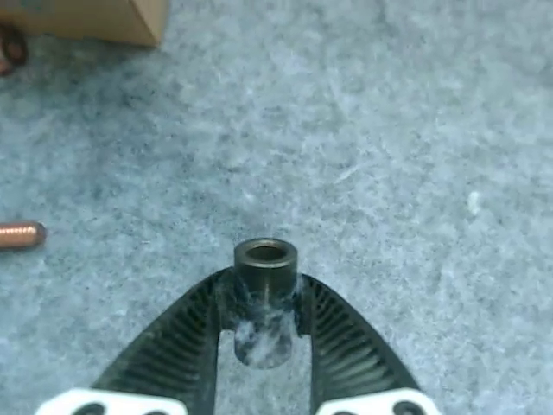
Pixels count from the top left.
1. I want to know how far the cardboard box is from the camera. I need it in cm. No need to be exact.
14
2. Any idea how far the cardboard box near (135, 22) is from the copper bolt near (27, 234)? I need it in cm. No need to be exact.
9
